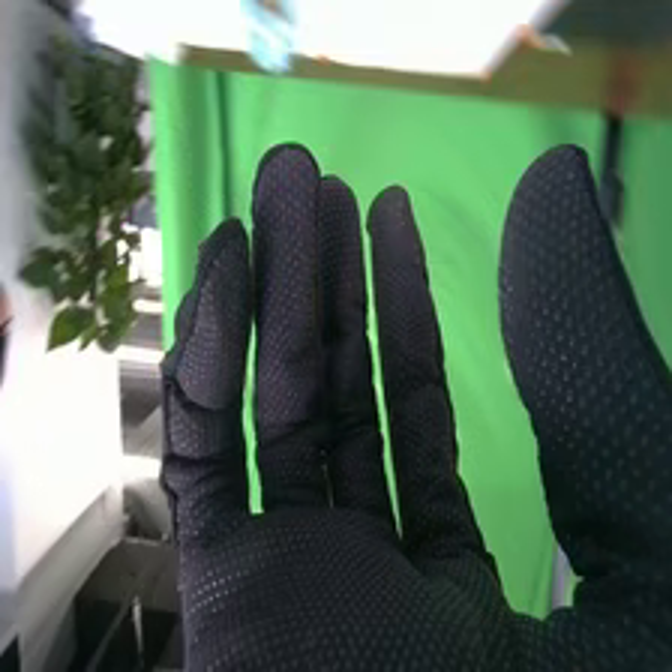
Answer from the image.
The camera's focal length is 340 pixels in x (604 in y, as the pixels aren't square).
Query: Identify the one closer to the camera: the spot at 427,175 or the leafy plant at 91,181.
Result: the spot at 427,175
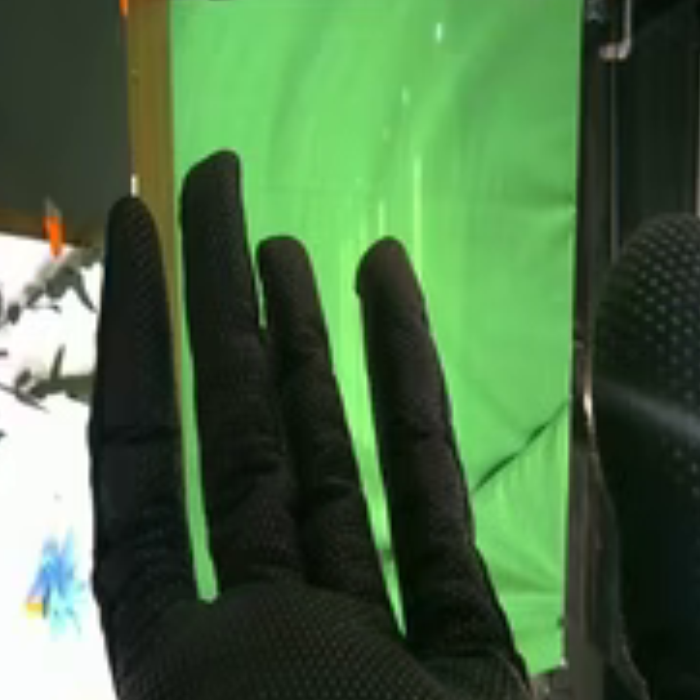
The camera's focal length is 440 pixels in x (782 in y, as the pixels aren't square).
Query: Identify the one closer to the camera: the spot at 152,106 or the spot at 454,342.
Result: the spot at 152,106
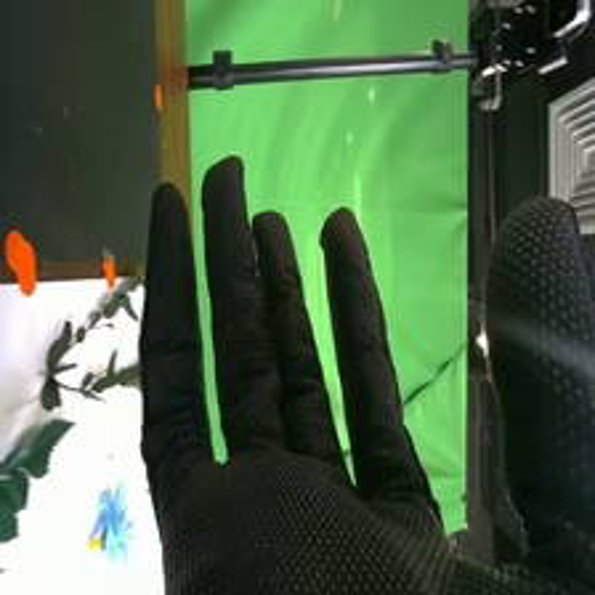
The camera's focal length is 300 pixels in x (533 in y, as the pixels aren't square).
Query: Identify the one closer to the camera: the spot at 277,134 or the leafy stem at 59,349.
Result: the leafy stem at 59,349
